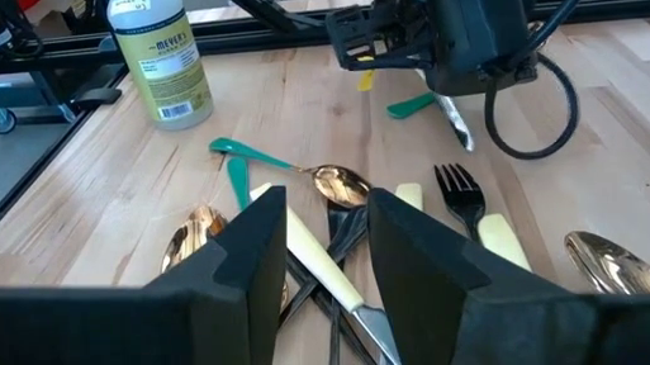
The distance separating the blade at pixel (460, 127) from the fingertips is 0.28 m.
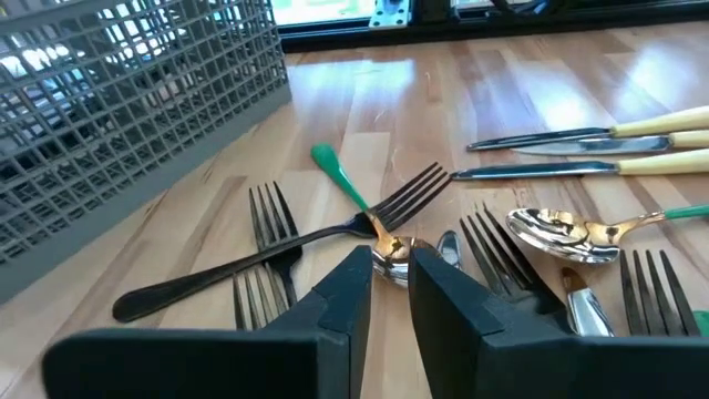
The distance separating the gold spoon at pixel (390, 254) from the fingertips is 0.08 m.
